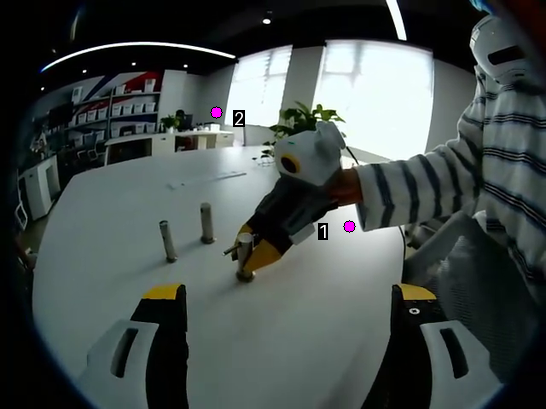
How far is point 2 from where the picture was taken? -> ~405.3 cm
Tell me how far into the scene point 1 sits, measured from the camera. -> ~41.2 cm
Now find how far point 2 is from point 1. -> ~489.8 cm
